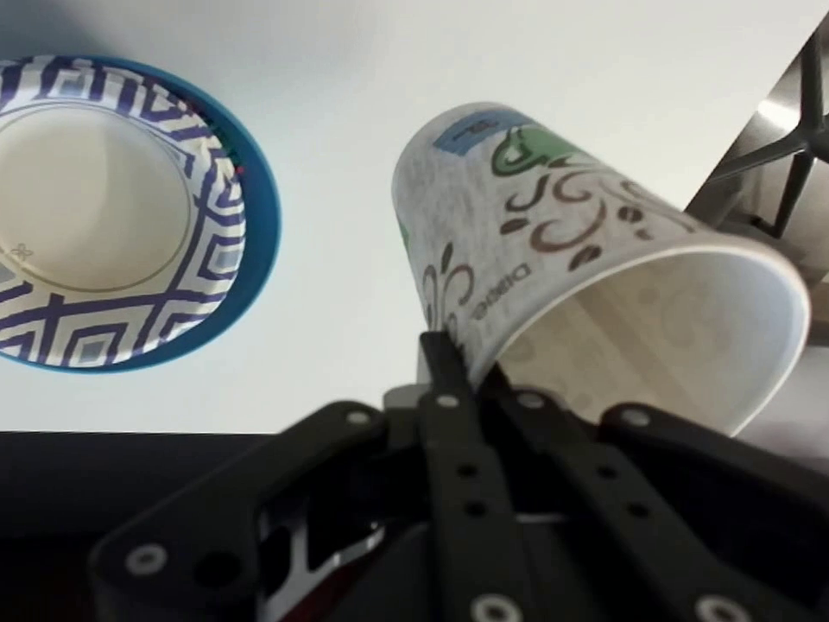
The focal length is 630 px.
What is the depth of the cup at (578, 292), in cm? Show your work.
Actual size ≈ 12.8 cm
Endpoints: (393, 193), (770, 396)
Apparent size = √((770 - 393)² + (396 - 193)²) = 428 px
Distance = focal length · actual size / apparent size = 630 · 12.8 / 428 = 18.8 cm
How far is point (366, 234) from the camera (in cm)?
43.0
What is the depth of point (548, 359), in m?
0.21
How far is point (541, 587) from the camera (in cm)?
8.1
